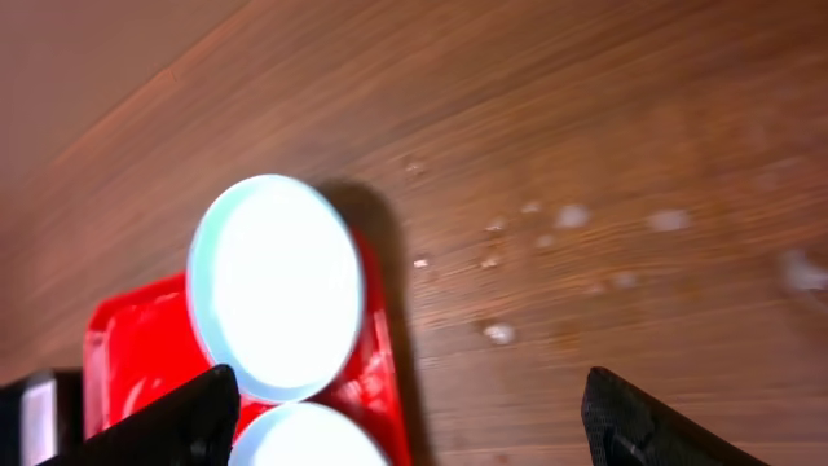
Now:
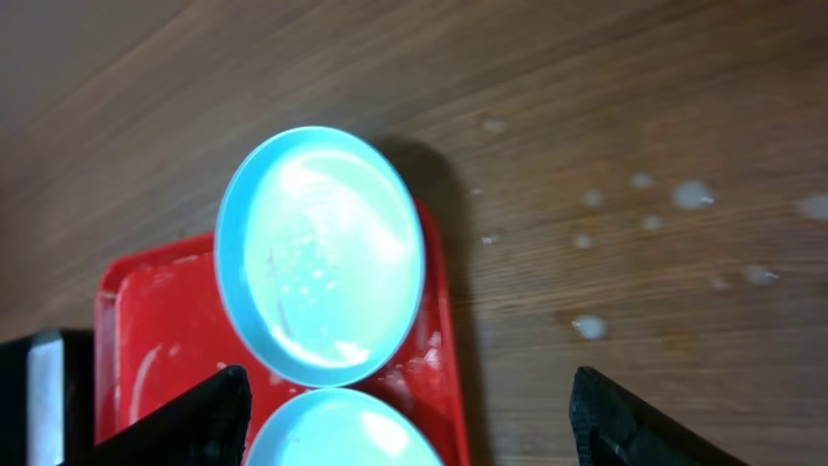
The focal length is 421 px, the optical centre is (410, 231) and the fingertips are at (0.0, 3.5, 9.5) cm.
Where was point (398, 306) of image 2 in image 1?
[344, 327]
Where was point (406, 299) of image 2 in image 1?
[350, 320]
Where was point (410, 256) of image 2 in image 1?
[351, 284]
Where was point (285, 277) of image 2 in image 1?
[248, 309]
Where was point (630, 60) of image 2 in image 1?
[519, 106]
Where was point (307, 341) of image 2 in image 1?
[269, 364]
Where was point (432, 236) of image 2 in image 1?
[371, 263]
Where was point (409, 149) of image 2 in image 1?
[350, 189]
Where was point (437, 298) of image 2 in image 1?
[378, 317]
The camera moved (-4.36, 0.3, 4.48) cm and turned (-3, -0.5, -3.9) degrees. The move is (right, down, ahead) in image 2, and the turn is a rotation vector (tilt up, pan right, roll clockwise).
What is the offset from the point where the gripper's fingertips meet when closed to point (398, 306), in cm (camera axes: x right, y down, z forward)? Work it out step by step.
Match in image 1: (344, 327)
Lens distortion: small
Corrected for the turn = (344, 327) rotated by (3, 0.5, 3.9) degrees = (343, 299)
Parallax in x = 343 - 398 = -55 px
Pixels from centre = 343 - 410 = -67 px
Depth = (focal length · move right - pixels from centre · move ahead) / parallax = (421 · (-4.36) - (-67) · 4.48) / (-55) = (-1835.56 - (-300.16)) / (-55) = -1535.4 / (-55) = 27.9 cm
Right of the camera = (x - centre x) · depth / focal length = (398 - 410) · 27.9 / 421 = -0.8 cm
Down from the camera = (y - centre y) · depth / focal length = (306 - 231) · 27.9 / 421 = 5.0 cm
From the fingertips = (right, down, depth) - fingertips = (-0.8, 5.0, 27.9) - (0.0, 3.5, 9.5) = (-0.8, 1.5, 18.4) cm
Between the fingers? no
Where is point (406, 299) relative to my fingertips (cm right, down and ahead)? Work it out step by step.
Match in image 1: (350, 320)
Lens distortion: small
Corrected for the turn = (350, 320) rotated by (3, 0.5, 3.9) degrees = (349, 293)
Parallax in x = 349 - 406 = -57 px
Pixels from centre = 349 - 410 = -61 px
Depth = (focal length · move right - pixels from centre · move ahead) / parallax = (421 · (-4.36) - (-61) · 4.48) / (-57) = (-1835.56 - (-273.28)) / (-57) = -1562.28 / (-57) = 27.4 cm
Right of the camera = (x - centre x) · depth / focal length = (406 - 410) · 27.4 / 421 = -0.3 cm
Down from the camera = (y - centre y) · depth / focal length = (299 - 231) · 27.4 / 421 = 4.4 cm
From the fingertips = (right, down, depth) - fingertips = (-0.3, 4.4, 27.4) - (0.0, 3.5, 9.5) = (-0.3, 0.9, 17.9) cm
Between the fingers? no
